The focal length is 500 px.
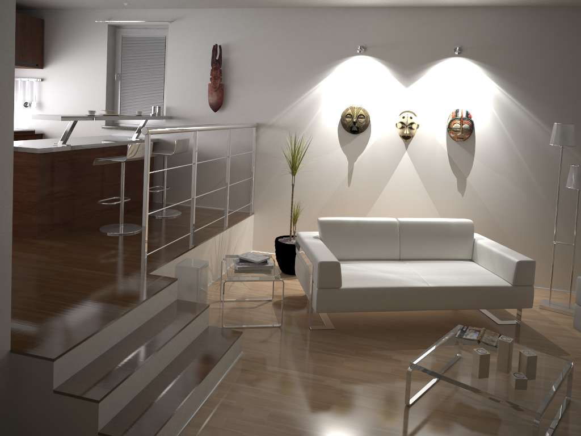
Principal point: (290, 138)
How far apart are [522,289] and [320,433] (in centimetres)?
217

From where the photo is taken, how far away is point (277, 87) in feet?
18.5

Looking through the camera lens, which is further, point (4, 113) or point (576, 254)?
point (576, 254)

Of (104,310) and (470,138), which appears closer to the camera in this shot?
(104,310)

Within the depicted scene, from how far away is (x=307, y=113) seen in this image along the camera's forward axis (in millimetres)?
5549

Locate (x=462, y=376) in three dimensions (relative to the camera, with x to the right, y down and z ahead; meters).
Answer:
(0.95, 1.31, 2.75)

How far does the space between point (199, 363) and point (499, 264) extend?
2.56 m

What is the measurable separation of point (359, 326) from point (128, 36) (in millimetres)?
4462

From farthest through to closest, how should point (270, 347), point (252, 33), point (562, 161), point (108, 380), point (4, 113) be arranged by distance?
point (252, 33)
point (562, 161)
point (270, 347)
point (108, 380)
point (4, 113)

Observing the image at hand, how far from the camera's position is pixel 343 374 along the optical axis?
10.4 feet

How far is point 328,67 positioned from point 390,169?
1299 millimetres

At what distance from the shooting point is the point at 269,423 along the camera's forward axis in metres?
2.64

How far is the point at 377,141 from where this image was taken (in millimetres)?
5356

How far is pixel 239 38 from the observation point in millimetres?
5724

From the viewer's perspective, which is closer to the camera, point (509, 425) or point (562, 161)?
point (509, 425)

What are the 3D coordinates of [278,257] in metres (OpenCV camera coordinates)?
(-0.12, 1.20, 5.01)

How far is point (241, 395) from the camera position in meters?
2.89

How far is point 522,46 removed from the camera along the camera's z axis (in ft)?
16.2

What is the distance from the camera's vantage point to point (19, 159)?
168 inches

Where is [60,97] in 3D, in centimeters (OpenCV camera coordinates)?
(-297, -52, 641)

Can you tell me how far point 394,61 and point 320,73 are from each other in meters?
0.81

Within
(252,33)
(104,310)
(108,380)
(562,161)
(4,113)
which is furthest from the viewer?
(252,33)

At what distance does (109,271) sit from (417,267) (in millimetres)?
2446
